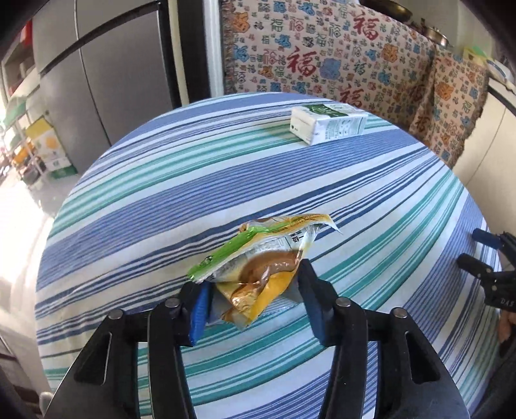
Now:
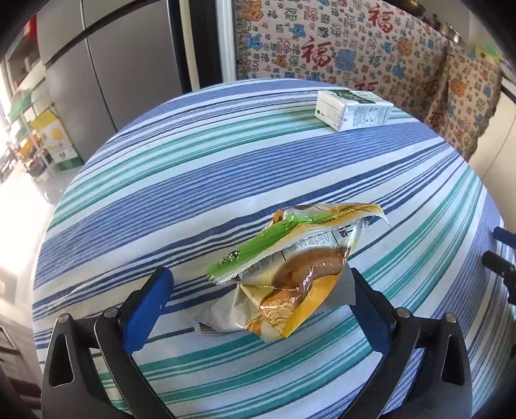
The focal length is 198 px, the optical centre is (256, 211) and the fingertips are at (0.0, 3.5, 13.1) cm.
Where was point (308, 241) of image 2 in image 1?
[265, 246]
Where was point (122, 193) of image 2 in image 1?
[114, 206]
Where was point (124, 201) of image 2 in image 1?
[117, 213]
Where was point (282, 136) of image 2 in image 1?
[256, 152]
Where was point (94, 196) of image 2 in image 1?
[90, 208]
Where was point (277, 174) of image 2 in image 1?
[247, 189]
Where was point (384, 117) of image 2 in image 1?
[359, 128]
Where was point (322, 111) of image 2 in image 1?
[295, 126]
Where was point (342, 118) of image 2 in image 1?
[313, 133]
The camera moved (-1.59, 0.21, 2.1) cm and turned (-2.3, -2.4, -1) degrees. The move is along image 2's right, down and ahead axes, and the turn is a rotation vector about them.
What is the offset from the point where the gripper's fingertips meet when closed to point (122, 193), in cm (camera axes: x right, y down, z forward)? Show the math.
Same point in image 1: (114, 206)
Lens distortion: too large to triangulate
Depth by eye ≈ 14.1 cm
Right of the camera ≈ -11.5 cm
Down from the camera ≈ -1.5 cm
From the fingertips = (right, down, depth) − fingertips = (-11.5, -1.5, 14.1) − (0.0, 3.5, 13.1) = (-11.5, -5.0, 1.0) cm
Is that point where the fingertips would close? no
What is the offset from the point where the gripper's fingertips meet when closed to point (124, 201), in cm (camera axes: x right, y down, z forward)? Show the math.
Same point in image 1: (117, 213)
Lens distortion: too large to triangulate
Depth by eye ≈ 13.6 cm
Right of the camera ≈ -10.8 cm
Down from the camera ≈ -0.8 cm
From the fingertips = (right, down, depth) − fingertips = (-10.8, -0.8, 13.6) − (0.0, 3.5, 13.1) = (-10.8, -4.3, 0.5) cm
Is that point where the fingertips would close? no
